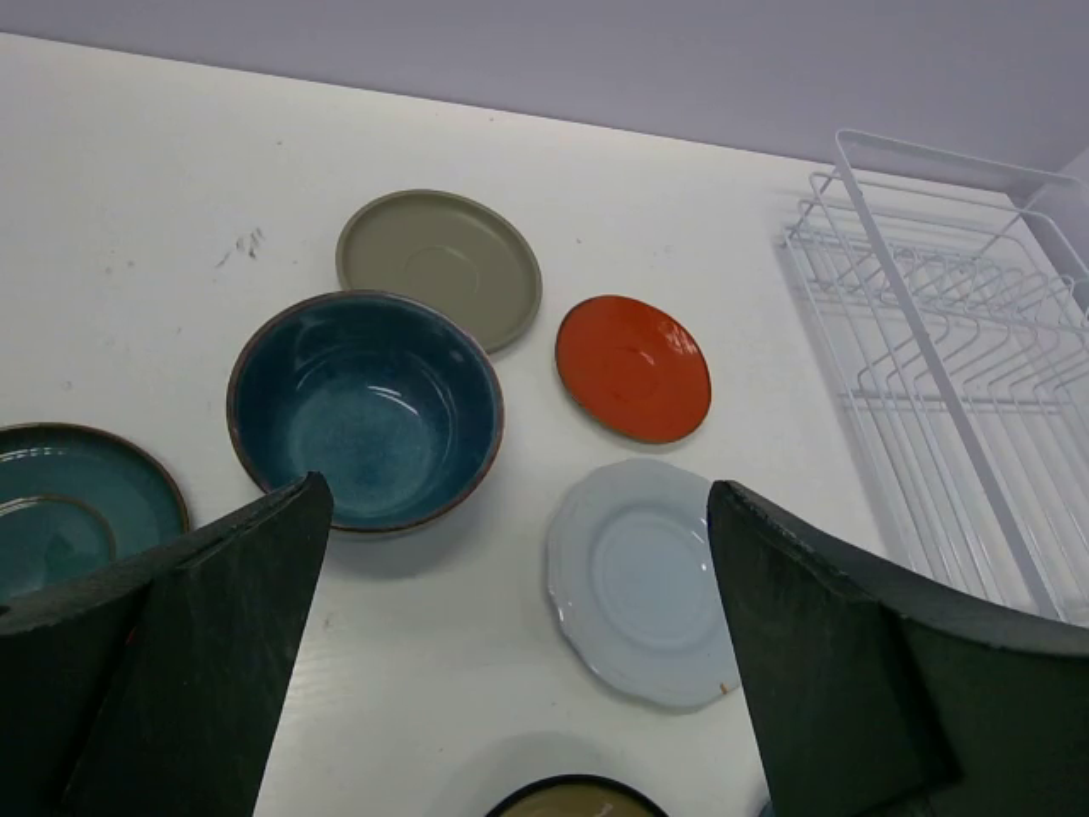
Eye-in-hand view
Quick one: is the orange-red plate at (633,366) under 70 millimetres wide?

nope

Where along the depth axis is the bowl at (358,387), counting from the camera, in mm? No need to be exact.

398

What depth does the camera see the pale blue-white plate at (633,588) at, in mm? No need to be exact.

404

